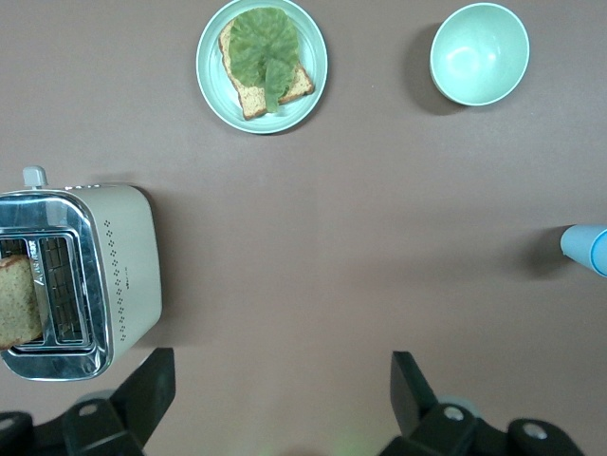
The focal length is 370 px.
Q: The toaster at (87,237) — how much sideways and how much up or down to line up? A rough figure will do.
A: 26 cm to the left, 3 cm up
Q: how far in front of the tool tip is the toaster at (87,237), along the approach
A rough figure will do.
A: 29 cm
